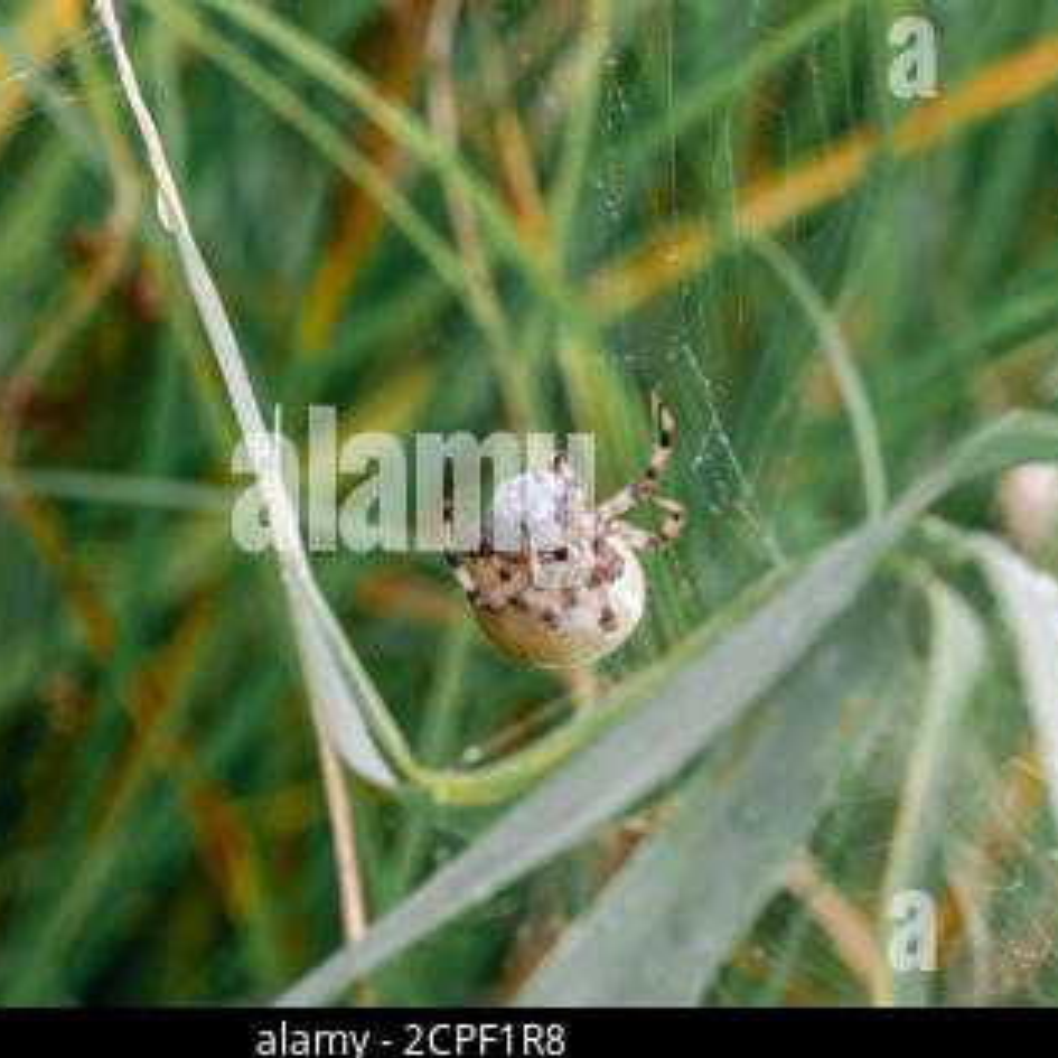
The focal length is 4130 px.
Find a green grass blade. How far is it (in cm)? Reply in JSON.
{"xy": [932, 767], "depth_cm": 28.8}
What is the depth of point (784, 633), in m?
0.275
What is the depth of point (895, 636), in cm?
29.3
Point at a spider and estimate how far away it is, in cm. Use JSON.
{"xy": [565, 559], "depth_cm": 30.6}
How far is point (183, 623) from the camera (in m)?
0.408
